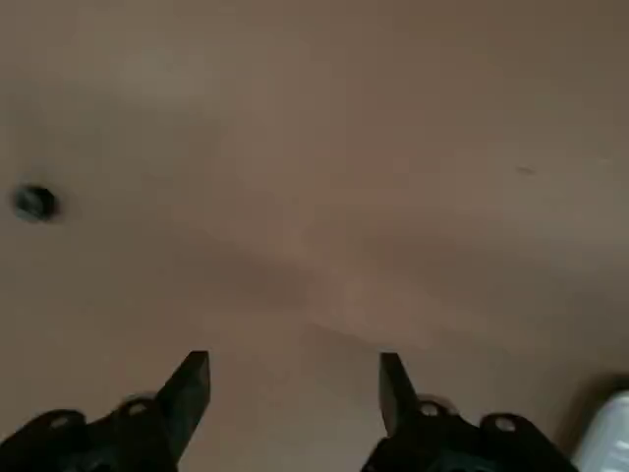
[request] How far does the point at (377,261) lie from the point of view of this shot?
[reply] It's about 23.1 cm away.
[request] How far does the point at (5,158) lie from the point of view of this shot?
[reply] It's about 24.4 cm away.
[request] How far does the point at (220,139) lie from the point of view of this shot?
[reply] It's about 22.8 cm away.
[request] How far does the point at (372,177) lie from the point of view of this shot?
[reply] It's about 22.3 cm away.
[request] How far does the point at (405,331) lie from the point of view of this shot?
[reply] It's about 23.6 cm away.
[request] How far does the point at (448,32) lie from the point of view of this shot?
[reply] It's about 20.6 cm away.
